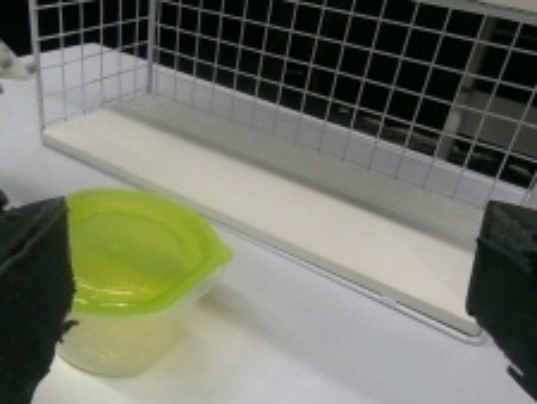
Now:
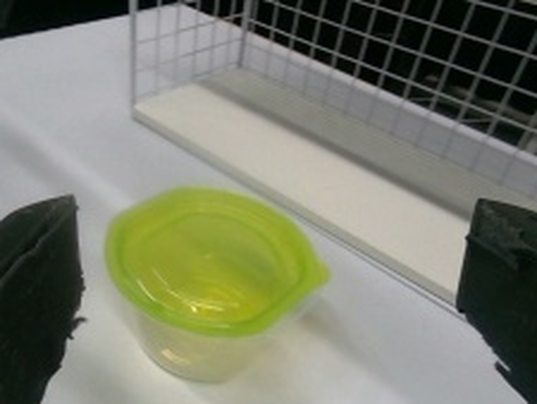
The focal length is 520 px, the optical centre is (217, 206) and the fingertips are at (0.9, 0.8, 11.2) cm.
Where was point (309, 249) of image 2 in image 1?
[212, 236]
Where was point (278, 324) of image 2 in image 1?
[187, 304]
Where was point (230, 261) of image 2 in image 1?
[135, 251]
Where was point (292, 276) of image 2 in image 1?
[196, 258]
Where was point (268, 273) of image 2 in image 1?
[173, 259]
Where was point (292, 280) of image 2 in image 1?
[196, 262]
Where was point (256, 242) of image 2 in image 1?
[160, 233]
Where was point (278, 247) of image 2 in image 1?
[181, 235]
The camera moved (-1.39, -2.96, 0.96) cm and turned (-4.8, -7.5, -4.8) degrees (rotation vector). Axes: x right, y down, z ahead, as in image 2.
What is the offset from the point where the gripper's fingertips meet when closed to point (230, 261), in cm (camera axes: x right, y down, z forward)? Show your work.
In image 1: (135, 251)
Lens distortion: small
Without the rotation = (135, 251) rotated by (4.8, 7.5, 4.8) degrees = (202, 203)
Disparity in y = 203 - 261 = -58 px
Pixels from centre = 203 - 206 = -3 px
Depth = (focal length · move down - pixels from centre · move ahead) / disparity = (520 · (-2.96) - (-3) · 0.96) / (-58) = (-1539.2 - (-2.88)) / (-58) = -1536.32 / (-58) = 26.5 cm
Right of the camera = (x - centre x) · depth / focal length = (230 - 217) · 26.5 / 520 = 0.7 cm
Down from the camera = (y - centre y) · depth / focal length = (261 - 206) · 26.5 / 520 = 2.8 cm
From the fingertips = (right, down, depth) - fingertips = (0.7, 2.8, 26.5) - (0.9, 0.8, 11.2) = (-0.2, 2.0, 15.3) cm
Between the fingers? no
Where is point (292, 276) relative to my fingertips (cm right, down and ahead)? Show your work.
In image 1: (196, 258)
Lens distortion: small
Without the rotation = (196, 258) rotated by (4.8, 7.5, 4.8) degrees = (262, 215)
Disparity in y = 215 - 276 = -61 px
Pixels from centre = 215 - 206 = 9 px
Depth = (focal length · move down - pixels from centre · move ahead) / disparity = (520 · (-2.96) - 9 · 0.96) / (-61) = (-1539.2 - 8.64) / (-61) = -1547.84 / (-61) = 25.4 cm
Right of the camera = (x - centre x) · depth / focal length = (292 - 217) · 25.4 / 520 = 3.7 cm
Down from the camera = (y - centre y) · depth / focal length = (276 - 206) · 25.4 / 520 = 3.4 cm
From the fingertips = (right, down, depth) - fingertips = (3.7, 3.4, 25.4) - (0.9, 0.8, 11.2) = (2.8, 2.6, 14.2) cm
Between the fingers? no
